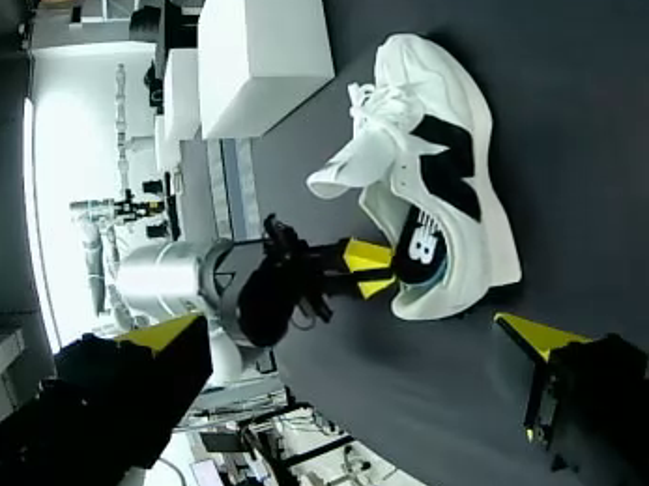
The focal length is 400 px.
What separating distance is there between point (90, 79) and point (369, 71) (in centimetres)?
494.6

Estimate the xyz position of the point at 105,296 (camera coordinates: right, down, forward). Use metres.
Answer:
(-0.920, 0.257, 1.471)

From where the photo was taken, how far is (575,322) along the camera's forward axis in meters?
0.295

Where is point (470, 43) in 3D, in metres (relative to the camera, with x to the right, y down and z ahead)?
(0.145, -0.194, 0.334)

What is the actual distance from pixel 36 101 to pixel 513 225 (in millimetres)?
5413

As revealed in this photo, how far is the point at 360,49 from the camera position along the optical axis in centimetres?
49.7

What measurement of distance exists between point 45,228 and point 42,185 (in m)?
0.522

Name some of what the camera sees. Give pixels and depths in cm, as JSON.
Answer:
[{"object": "white box", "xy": [270, 25], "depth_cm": 50.8}, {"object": "white shoe", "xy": [427, 176], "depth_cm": 32.2}]

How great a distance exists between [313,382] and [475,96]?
2.449ft

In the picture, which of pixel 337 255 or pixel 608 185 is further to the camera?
pixel 337 255

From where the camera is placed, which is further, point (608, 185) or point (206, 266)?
point (206, 266)

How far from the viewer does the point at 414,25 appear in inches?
15.58

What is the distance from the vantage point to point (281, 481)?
66.40 inches

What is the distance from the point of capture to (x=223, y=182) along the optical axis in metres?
1.360

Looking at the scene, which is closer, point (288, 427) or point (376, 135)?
point (376, 135)

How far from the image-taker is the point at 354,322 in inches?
25.77

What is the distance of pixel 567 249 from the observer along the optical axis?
0.291 m

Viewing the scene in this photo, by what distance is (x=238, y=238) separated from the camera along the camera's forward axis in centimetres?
130.8
